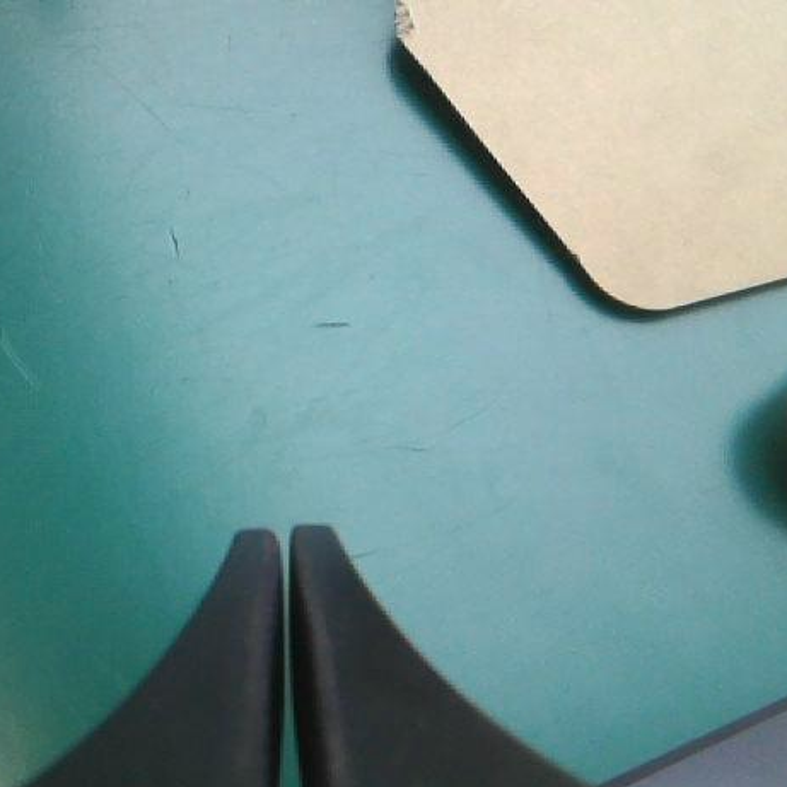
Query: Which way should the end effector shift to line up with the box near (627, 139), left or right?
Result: Confirmed: right.
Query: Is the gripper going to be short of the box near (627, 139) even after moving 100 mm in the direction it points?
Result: Yes.
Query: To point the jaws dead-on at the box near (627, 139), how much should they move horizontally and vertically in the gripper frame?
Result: You'd move 103 mm to the right and 46 mm up.
